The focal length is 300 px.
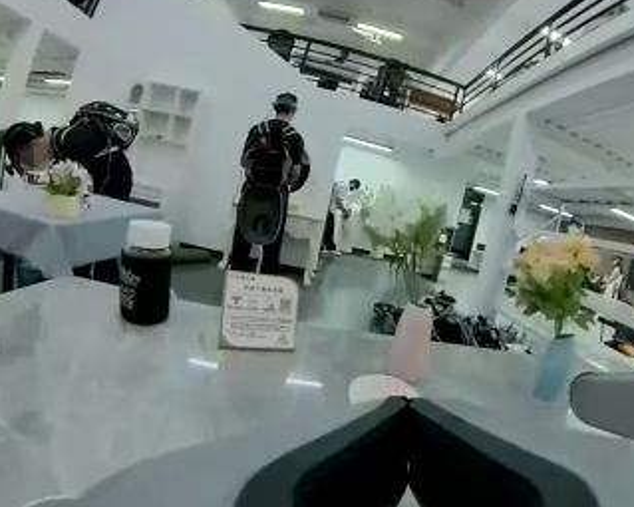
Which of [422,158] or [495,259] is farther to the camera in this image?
[422,158]

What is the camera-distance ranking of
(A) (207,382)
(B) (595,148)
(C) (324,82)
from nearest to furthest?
1. (A) (207,382)
2. (B) (595,148)
3. (C) (324,82)

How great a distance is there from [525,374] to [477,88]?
17.516 feet

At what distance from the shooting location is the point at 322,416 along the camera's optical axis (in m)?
0.348

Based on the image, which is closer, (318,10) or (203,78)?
(203,78)

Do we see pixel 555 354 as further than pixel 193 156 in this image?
No

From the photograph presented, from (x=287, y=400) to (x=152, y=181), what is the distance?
3762mm

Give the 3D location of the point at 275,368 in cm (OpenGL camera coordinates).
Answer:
(-6.6, -16.8, -44.0)

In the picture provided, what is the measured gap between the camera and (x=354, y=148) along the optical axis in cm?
527.6

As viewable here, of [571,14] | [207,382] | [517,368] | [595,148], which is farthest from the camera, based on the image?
[595,148]

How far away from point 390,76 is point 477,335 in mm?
4681

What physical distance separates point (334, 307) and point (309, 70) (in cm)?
414.5

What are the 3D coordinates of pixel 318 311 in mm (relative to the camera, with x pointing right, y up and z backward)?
(8, -517, -2733)

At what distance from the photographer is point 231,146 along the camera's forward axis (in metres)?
3.484

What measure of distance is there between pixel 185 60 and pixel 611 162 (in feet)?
19.093

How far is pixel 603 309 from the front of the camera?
55.77 inches

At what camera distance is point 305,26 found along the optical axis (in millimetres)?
5733

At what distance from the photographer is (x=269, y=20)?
571.1cm

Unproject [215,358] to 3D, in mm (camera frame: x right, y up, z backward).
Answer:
(-151, -150, -438)

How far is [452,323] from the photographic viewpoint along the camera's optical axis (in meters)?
2.370

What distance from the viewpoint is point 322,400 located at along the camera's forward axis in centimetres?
37.8

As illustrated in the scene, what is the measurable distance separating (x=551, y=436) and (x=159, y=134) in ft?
13.432

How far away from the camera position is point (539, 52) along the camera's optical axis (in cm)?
253.6
